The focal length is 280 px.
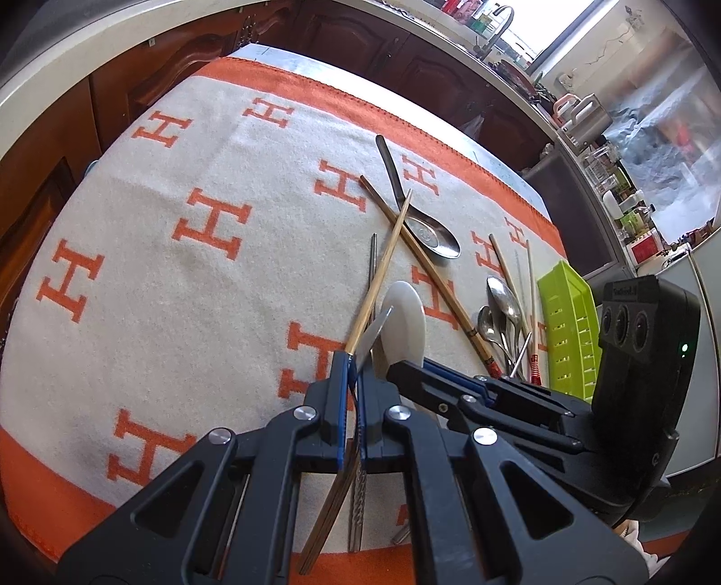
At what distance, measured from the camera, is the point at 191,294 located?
138 millimetres

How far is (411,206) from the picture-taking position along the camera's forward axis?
0.240m

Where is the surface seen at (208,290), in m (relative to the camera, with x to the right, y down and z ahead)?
(-0.083, 0.005, 0.144)

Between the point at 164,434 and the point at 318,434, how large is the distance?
0.311 ft

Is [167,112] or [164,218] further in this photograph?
[167,112]

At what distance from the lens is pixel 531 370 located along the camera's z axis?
0.236m

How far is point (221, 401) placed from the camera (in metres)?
0.122

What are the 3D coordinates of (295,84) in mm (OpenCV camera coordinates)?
(-70, -242, 271)

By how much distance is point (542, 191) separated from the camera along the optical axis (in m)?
0.876

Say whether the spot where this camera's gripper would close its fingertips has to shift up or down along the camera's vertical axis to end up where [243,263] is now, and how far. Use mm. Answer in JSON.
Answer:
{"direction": "up", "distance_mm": 46}

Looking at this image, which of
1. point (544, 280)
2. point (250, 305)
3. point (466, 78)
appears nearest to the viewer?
point (250, 305)

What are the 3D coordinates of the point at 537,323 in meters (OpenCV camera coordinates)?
(0.221, 0.049, 0.276)

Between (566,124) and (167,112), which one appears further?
(566,124)

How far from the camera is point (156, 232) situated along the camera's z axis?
0.460ft

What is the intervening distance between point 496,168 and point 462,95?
602 millimetres

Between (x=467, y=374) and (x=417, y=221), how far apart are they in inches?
5.52

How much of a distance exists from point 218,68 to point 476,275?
0.384 meters

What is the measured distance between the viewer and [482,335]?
0.721 ft

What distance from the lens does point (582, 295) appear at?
0.322 m

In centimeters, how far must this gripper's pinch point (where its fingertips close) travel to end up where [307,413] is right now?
5.4

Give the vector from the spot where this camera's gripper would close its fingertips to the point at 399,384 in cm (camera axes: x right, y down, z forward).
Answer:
(2.6, 2.1, 1.2)

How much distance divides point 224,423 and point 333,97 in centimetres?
34.9

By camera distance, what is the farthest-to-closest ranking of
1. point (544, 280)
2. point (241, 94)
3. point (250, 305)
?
1. point (544, 280)
2. point (241, 94)
3. point (250, 305)

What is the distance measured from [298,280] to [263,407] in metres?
0.080

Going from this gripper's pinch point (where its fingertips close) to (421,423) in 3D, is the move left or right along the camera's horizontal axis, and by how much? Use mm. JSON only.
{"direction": "right", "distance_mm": 21}

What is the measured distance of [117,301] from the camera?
11.5 cm
